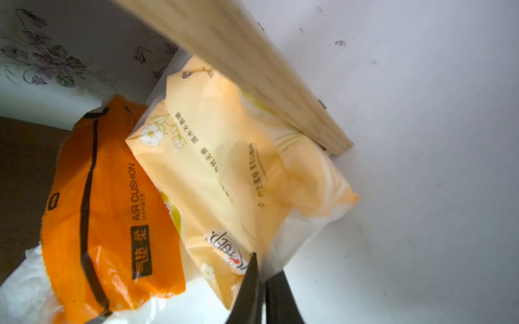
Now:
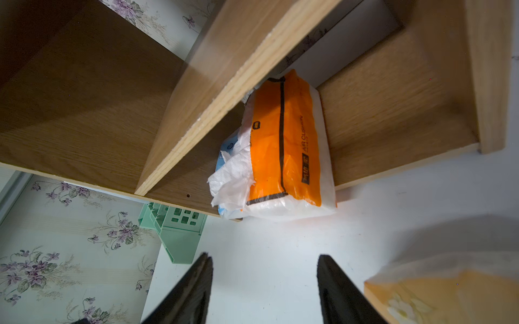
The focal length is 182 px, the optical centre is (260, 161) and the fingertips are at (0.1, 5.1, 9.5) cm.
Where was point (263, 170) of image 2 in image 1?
[68, 282]
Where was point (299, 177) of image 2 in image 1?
[128, 274]
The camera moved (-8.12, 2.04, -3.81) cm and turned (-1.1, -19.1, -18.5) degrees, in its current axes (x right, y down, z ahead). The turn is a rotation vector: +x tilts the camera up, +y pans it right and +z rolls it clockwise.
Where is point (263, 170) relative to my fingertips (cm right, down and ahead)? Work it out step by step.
In image 1: (68, 282)
Lens distortion: small
With the camera's turn undone = (68, 282) rotated by (1.1, 19.1, 18.5) degrees = (147, 207)
Parallax in x = 147 - 263 = -116 px
Pixels from centre = 147 - 260 = -113 px
Depth = (focal length * move right - pixels from centre * move ahead) / parallax = (182 * (-8.12) - (-113) * (-3.81)) / (-116) = (-1477.84 - 430.53) / (-116) = -1908.37 / (-116) = 16.5 cm
Right of the camera = (x - centre x) * depth / focal length = (263 - 260) * 16.5 / 182 = 0.3 cm
Down from the camera = (y - centre y) * depth / focal length = (170 - 161) * 16.5 / 182 = 0.8 cm
Offset = (right, down, depth) - fingertips = (0.3, 0.8, 16.5) - (0.1, 5.1, 9.5) = (0.2, -4.3, 7.0) cm
Is that point where the fingertips would close? no
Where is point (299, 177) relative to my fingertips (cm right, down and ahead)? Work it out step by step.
In image 1: (128, 274)
Lens distortion: small
With the camera's turn undone = (128, 274) rotated by (1.1, 19.1, 18.5) degrees = (183, 220)
Parallax in x = 183 - 299 = -116 px
Pixels from centre = 183 - 260 = -77 px
Depth = (focal length * move right - pixels from centre * move ahead) / parallax = (182 * (-8.12) - (-77) * (-3.81)) / (-116) = (-1477.84 - 293.37) / (-116) = -1771.21 / (-116) = 15.3 cm
Right of the camera = (x - centre x) * depth / focal length = (299 - 260) * 15.3 / 182 = 3.3 cm
Down from the camera = (y - centre y) * depth / focal length = (177 - 161) * 15.3 / 182 = 1.3 cm
Offset = (right, down, depth) - fingertips = (3.3, 1.3, 15.3) - (0.1, 5.1, 9.5) = (3.2, -3.8, 5.8) cm
Is that point where the fingertips would close? no
